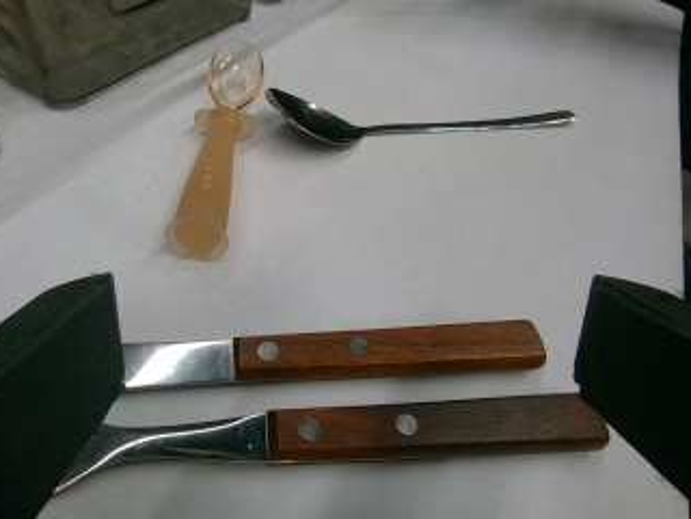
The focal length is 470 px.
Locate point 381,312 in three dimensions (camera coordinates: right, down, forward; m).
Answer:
(0.012, 0.018, 0.165)

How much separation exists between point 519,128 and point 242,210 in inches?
6.62

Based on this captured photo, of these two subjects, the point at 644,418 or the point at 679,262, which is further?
the point at 679,262

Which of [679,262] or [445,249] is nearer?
[445,249]

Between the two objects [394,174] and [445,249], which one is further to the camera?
[394,174]

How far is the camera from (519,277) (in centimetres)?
19.0

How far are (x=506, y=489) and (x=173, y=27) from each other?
0.247 meters

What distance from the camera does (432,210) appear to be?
206 mm

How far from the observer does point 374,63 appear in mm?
284

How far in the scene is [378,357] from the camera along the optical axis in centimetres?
14.0

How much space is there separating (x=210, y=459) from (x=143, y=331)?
0.045 metres

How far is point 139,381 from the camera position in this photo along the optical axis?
0.414 feet

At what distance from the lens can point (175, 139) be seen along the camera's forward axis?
202 millimetres

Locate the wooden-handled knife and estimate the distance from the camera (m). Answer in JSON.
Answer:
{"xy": [389, 349], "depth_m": 0.143}

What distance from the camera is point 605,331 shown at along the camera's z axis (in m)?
0.083

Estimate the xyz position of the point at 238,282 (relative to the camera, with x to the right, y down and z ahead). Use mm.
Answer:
(-37, 8, 160)

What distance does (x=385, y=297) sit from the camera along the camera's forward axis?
170 millimetres

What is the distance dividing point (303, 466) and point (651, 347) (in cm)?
8.7
